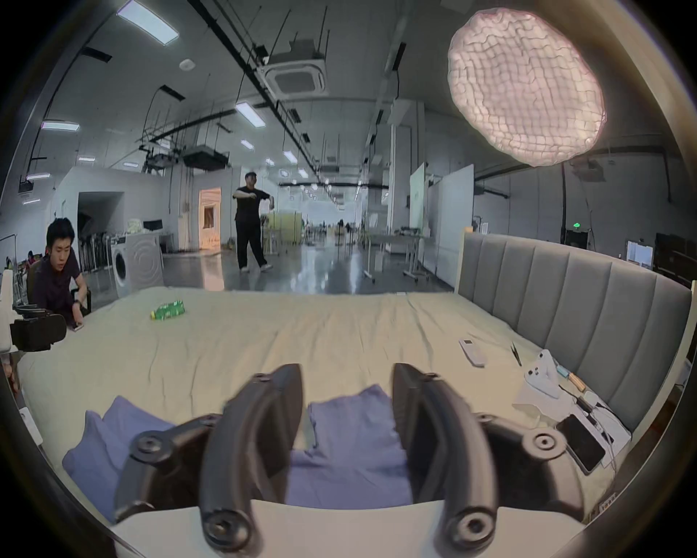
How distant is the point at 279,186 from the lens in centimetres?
673.5

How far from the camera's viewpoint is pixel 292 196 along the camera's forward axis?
6.903m

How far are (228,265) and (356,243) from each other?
4191 millimetres

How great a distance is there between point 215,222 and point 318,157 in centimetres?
454.9

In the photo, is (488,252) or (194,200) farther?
(194,200)

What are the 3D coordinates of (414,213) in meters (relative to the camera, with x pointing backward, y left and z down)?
(-4.053, -1.376, -1.371)

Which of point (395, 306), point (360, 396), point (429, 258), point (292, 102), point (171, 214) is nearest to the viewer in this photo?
point (360, 396)

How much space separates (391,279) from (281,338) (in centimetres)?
292.9

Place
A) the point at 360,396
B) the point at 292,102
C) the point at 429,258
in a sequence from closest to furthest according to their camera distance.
the point at 360,396, the point at 429,258, the point at 292,102

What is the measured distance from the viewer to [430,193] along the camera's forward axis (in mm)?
3735

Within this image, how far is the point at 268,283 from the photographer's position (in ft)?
9.874

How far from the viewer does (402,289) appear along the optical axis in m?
2.879

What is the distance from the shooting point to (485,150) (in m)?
5.645

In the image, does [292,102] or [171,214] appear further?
[171,214]

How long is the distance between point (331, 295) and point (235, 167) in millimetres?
7380

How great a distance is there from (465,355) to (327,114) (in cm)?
745.1

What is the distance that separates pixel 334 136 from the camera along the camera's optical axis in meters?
6.341

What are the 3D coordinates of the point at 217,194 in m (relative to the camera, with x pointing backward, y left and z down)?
(-5.962, 4.629, -2.981)

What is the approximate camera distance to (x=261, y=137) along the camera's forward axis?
18.477ft

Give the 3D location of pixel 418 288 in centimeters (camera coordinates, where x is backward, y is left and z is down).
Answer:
(-289.9, -102.1, 13.8)

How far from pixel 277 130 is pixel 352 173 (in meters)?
3.211

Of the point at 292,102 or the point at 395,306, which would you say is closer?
the point at 395,306

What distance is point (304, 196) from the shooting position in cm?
692.6
